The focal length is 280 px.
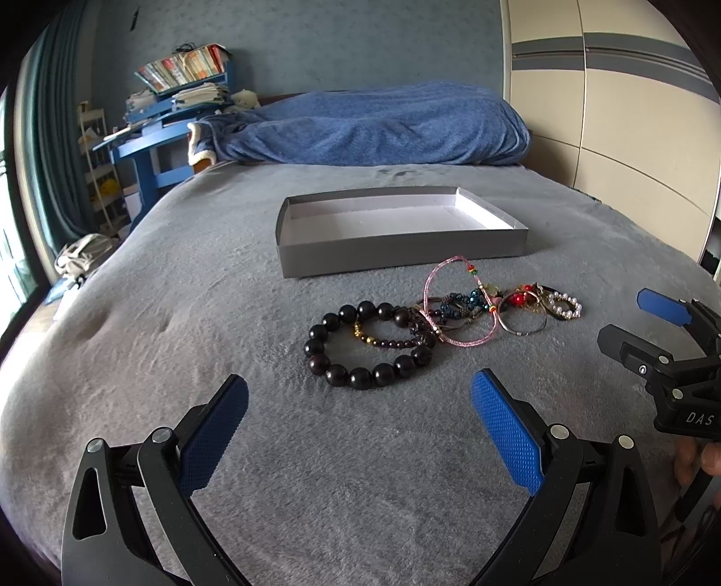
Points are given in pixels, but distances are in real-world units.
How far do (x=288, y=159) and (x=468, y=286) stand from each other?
909 millimetres

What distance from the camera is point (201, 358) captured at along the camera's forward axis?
185 millimetres

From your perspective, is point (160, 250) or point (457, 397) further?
point (160, 250)

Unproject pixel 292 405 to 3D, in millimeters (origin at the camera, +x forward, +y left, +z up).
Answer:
(156, 41, -65)

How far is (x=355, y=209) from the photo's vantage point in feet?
1.389

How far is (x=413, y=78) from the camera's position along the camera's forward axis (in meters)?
1.399

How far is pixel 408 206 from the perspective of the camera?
436mm

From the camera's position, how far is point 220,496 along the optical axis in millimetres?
103

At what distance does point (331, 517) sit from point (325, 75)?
1.960 metres

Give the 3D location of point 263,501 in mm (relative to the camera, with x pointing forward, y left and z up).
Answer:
(105, 48, -101)

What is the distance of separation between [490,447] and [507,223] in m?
0.304

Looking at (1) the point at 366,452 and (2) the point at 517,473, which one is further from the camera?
(1) the point at 366,452

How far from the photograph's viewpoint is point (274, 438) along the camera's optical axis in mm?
136

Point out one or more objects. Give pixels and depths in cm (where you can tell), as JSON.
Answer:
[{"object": "big dark bead bracelet", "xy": [331, 322]}, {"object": "silver bangle", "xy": [523, 333]}, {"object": "wardrobe", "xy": [622, 113]}, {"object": "empty grey box", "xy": [397, 255], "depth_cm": 27.3}, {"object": "blue blanket", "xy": [383, 126], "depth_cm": 90.5}, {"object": "pearl ring clip", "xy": [569, 301]}]

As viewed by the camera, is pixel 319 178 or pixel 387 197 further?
pixel 319 178

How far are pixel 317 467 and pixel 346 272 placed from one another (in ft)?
0.631

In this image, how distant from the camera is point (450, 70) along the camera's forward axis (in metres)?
1.366

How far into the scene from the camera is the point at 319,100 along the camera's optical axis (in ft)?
3.359
